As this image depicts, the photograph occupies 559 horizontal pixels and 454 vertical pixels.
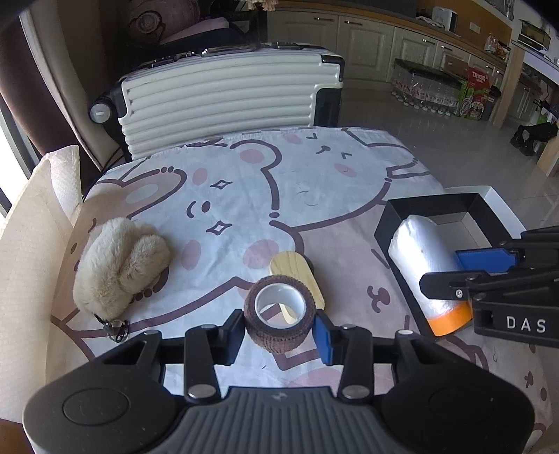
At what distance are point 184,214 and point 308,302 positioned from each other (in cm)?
30.8

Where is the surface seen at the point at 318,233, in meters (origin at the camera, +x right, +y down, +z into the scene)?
(0.055, -0.030, 0.362)

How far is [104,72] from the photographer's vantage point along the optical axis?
0.466m

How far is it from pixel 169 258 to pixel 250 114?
1.163 feet

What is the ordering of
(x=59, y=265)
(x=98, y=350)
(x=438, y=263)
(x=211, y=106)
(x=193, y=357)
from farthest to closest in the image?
(x=211, y=106) > (x=59, y=265) > (x=98, y=350) > (x=438, y=263) > (x=193, y=357)

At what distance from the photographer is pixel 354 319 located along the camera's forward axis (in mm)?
287

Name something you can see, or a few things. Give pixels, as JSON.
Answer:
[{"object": "brown tape roll", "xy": [278, 312]}]

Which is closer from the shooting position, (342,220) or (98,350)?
(98,350)

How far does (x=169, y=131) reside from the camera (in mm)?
473

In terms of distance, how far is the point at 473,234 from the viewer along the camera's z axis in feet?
1.178

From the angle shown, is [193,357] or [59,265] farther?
[59,265]

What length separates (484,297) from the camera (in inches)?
3.76

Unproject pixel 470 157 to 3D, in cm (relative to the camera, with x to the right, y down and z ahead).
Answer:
(87.2, -44.2, 89.1)

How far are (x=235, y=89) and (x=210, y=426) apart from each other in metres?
0.541

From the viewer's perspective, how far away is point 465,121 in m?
1.177

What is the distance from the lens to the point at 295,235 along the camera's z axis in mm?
360

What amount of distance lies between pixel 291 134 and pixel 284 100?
0.261 ft

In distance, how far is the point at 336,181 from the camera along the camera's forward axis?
432 millimetres
